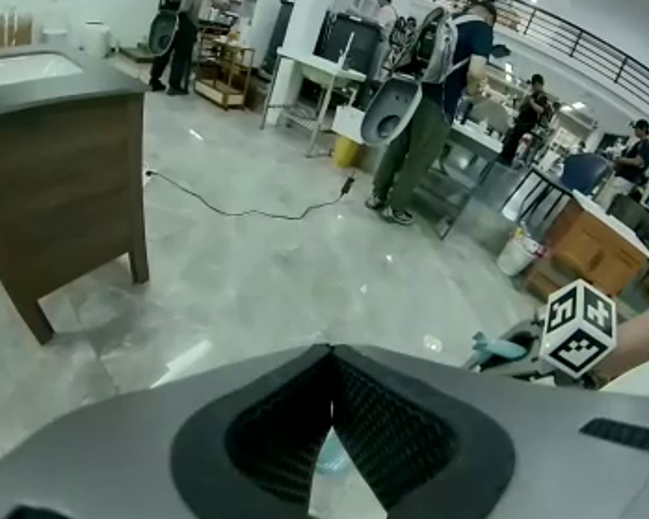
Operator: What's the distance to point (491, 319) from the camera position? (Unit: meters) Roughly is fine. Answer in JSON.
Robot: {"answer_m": 1.54}
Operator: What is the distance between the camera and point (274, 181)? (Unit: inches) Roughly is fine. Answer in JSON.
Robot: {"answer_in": 73}
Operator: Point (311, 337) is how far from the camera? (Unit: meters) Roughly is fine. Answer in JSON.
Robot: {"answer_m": 1.11}
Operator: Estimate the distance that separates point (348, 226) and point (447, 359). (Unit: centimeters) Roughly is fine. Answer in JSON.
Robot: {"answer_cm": 95}
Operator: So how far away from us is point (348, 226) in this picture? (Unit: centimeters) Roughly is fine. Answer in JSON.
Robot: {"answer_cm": 176}
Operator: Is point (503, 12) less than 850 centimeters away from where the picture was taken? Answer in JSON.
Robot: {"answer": true}
